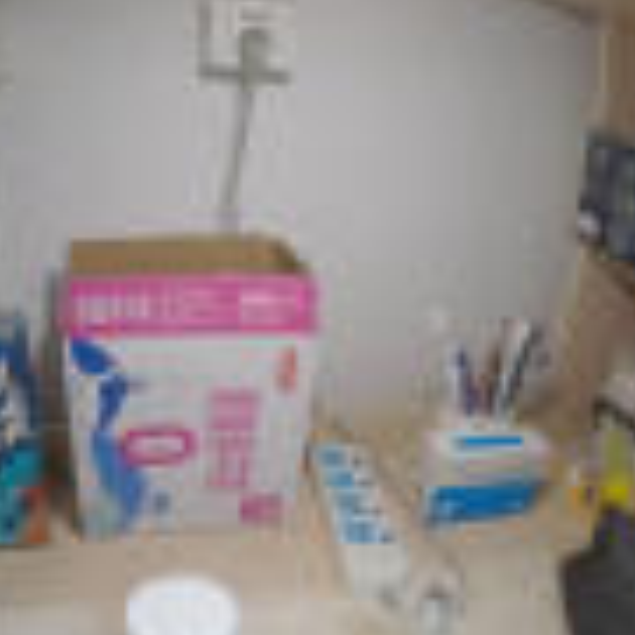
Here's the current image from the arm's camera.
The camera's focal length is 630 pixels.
**Question:** Camera distance of pixel (45, 553)?
**Answer:** 53.7 centimeters

**Question:** Could you estimate how far the white power strip is from the camera?
**Answer:** 60.0 centimeters

